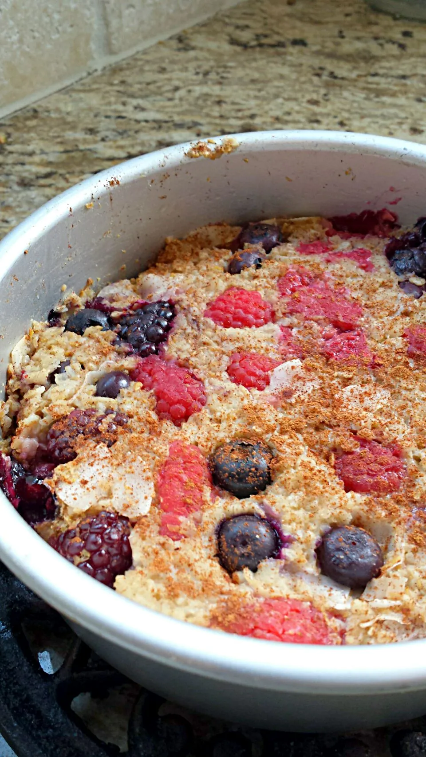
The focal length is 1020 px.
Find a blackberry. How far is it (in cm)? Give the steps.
Position in the image: (81, 428)
Endpoints: (46, 446), (124, 415)
Size in pixels = √((124 − 46)² + (446 − 415)²) = 84 px
True size ≈ 2.1 cm
Distance = focal length × true size / size in pixels = 1020 × 2.1 / 84 = 25.5 cm
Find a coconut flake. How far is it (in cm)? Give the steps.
Position in the image: (104, 483)
Endpoints: (46, 479), (153, 488)
Size in pixels = √((153 − 46)² + (488 − 479)²) = 107 px
True size ≈ 2.5 cm
Distance = focal length × true size / size in pixels = 1020 × 2.5 / 107 = 23.8 cm
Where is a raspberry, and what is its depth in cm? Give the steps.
Position in the image: (283, 622)
Endpoints: (222, 625), (336, 634)
Size in pixels = √((336 − 222)² + (634 − 625)²) = 114 px
True size ≈ 2.4 cm
Distance = focal length × true size / size in pixels = 1020 × 2.4 / 114 = 21.5 cm
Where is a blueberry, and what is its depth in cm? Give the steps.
Position in the image: (349, 556)
Endpoints: (321, 539), (379, 572)
Size in pixels = √((379 − 321)² + (572 − 539)²) = 67 px
True size ≈ 1.5 cm
Distance = focal length × true size / size in pixels = 1020 × 1.5 / 67 = 22.8 cm
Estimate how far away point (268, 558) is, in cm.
22.8
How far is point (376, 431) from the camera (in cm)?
25.3
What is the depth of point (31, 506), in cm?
24.3
